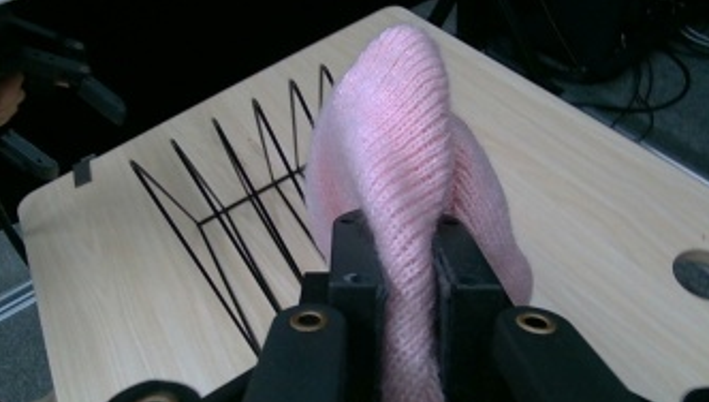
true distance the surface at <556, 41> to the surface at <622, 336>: 140.4 cm
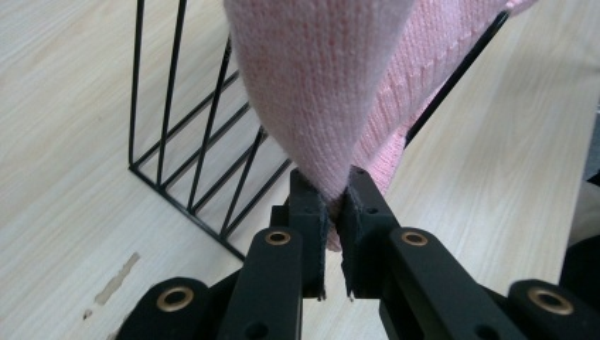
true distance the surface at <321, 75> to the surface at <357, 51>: 0.9 cm
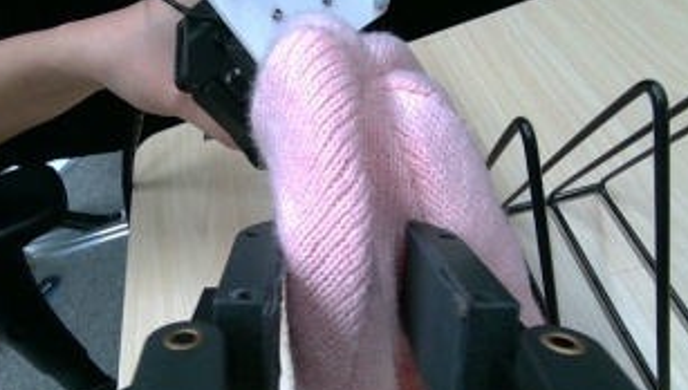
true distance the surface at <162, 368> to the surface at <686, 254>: 31.0 cm
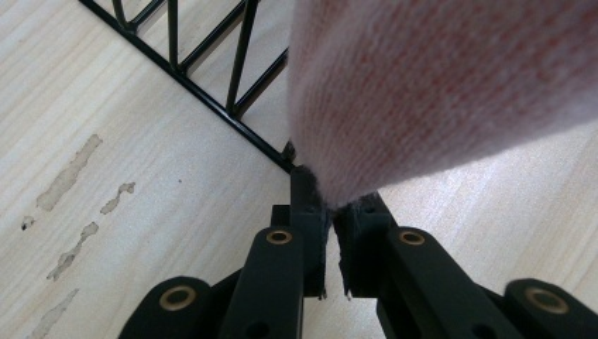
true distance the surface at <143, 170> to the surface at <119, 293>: 5.3 cm
